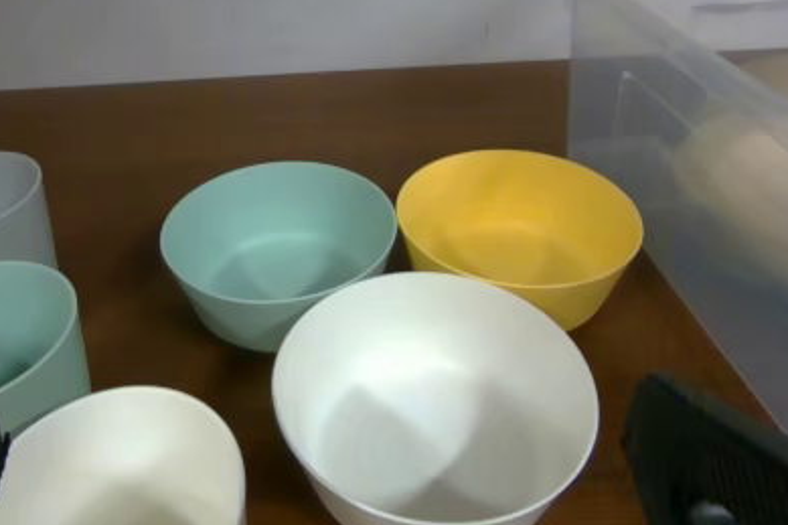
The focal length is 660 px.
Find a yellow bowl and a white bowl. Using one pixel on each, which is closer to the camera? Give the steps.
Yellow bowl: at (517, 219), depth ≈ 38.9 cm
White bowl: at (436, 392), depth ≈ 28.4 cm
Depths: 28.4 < 38.9
Closer: white bowl
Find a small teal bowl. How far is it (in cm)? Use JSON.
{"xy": [280, 234], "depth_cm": 39.3}
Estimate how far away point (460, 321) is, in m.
0.283
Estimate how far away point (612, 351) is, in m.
0.312
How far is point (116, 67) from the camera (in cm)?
62.1
